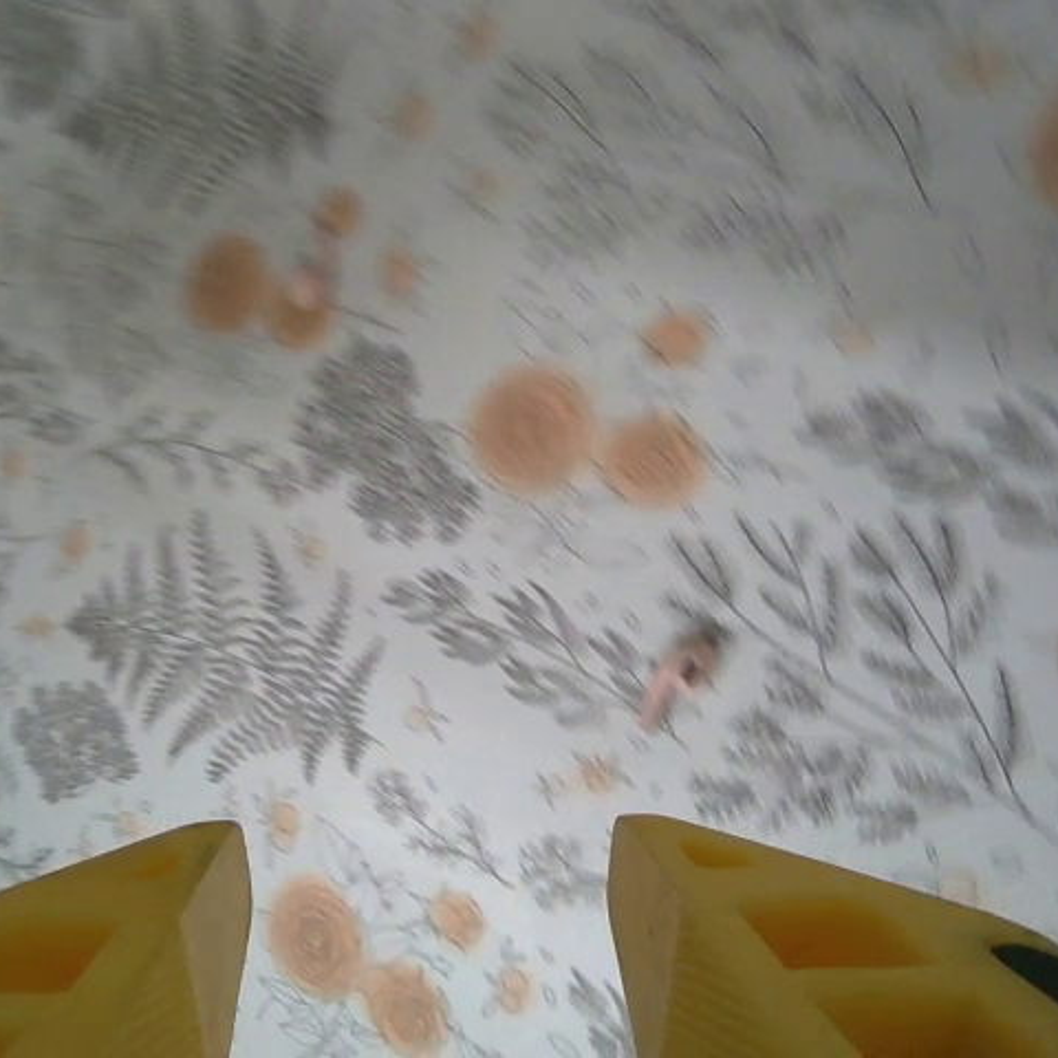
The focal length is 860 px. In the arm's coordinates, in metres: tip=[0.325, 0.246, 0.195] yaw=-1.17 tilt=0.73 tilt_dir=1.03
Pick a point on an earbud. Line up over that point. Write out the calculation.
Earbud: at (677, 673)
Where the gripper would land: (708, 718)
Offset right in the image ≈ -0.008 m
Offset up in the image ≈ 0.013 m
Image right, in the arm's axes = (cos(yaw), sin(yaw)) = (cos(-1.17), sin(-1.17)) = (0.390, -0.921)
Image up, in the arm's axes = (-sin(yaw), cos(yaw)) = (0.921, 0.390)
Move = offset right × image right + offset up × image up = -0.008 × (0.390, -0.921) + 0.013 × (0.921, 0.390) = (0.009, 0.012) m
New position = tip + move = (0.325, 0.246) + (0.009, 0.012) = (0.334, 0.258) m
Length of the move = √(0.009² + 0.012²) = 0.015 m
Lined up to begin with (within 0.02 m)? 0.015 < 0.02, so yes
